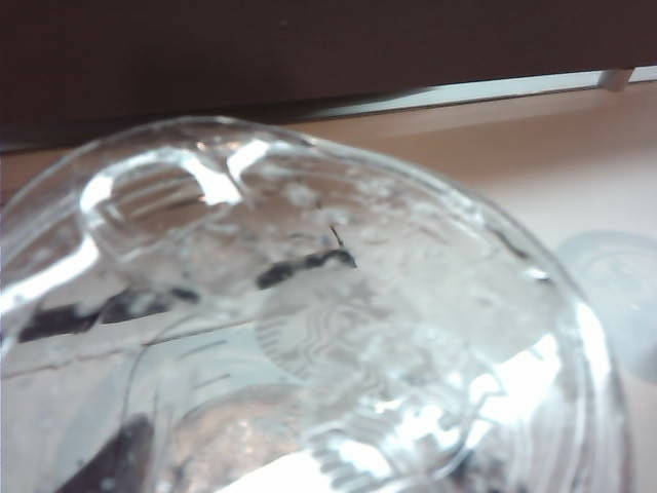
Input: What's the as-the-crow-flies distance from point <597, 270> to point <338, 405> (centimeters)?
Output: Best guess: 15.9 cm.
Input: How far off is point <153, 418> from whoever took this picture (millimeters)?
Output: Roughly 166 mm.
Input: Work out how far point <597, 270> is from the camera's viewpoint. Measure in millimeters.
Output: 244 mm.
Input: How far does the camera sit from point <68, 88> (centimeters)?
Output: 25.4 cm.
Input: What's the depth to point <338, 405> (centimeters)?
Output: Roughly 17.6 cm.
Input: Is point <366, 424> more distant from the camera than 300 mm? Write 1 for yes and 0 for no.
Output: 0
